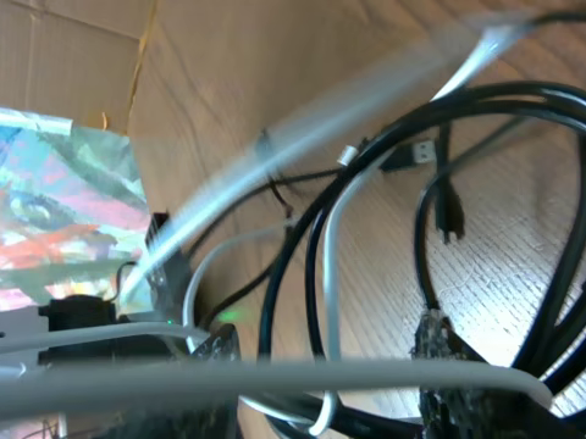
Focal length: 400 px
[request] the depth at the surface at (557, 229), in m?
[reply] About 0.17 m.
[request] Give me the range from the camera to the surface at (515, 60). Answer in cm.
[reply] About 19 cm.
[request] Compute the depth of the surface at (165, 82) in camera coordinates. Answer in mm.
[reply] About 673 mm.
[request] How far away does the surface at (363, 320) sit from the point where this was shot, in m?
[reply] About 0.27 m.
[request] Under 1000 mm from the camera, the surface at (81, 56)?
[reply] Yes.
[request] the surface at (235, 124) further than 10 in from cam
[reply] Yes.
